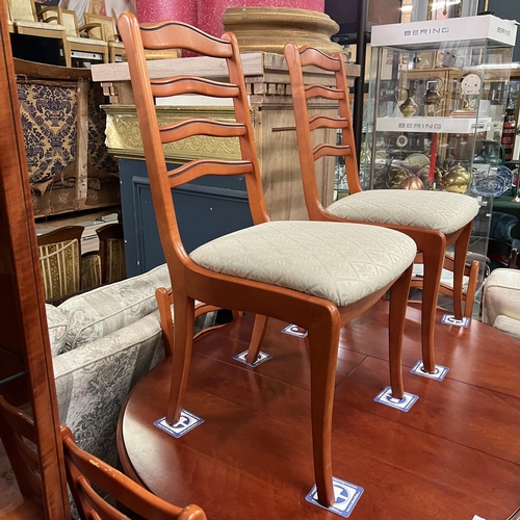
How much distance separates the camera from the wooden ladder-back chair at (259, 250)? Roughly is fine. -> Looks like 152 centimeters.
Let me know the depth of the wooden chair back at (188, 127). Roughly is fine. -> It's 166 centimeters away.
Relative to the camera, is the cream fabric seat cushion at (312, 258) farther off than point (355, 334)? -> No.
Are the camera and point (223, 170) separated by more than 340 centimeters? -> No.
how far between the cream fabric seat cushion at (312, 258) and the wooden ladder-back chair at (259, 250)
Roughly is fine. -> Estimated: 12 centimeters.
